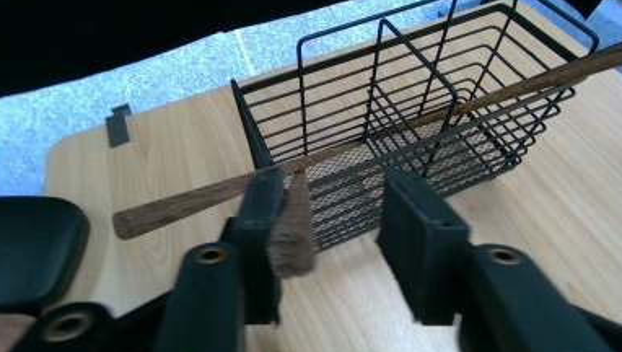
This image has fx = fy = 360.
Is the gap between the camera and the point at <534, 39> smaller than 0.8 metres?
Yep.
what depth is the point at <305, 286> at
About 27.9 centimetres.
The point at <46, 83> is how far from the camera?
It's 109.5 centimetres away.
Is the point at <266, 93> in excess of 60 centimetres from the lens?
Nope.
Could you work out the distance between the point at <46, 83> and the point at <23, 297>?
They're about 111.5 centimetres apart.
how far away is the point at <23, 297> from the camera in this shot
That's 25.6 centimetres.
